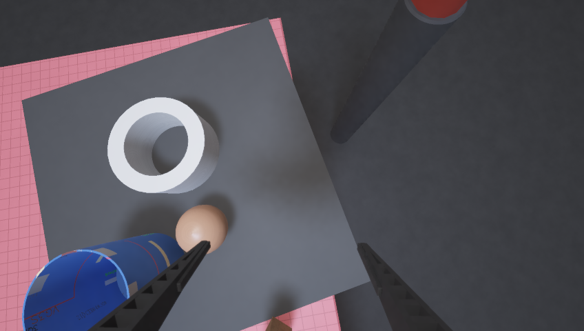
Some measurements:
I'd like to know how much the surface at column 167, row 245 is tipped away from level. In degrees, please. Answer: 88 degrees
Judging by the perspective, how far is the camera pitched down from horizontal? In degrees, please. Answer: 81 degrees
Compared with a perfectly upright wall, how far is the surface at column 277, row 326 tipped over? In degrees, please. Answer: 0 degrees
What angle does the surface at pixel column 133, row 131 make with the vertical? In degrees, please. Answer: 0 degrees
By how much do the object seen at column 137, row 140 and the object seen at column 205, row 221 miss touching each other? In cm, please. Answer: 2.7 centimetres
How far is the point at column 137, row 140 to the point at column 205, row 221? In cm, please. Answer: 14.2 centimetres
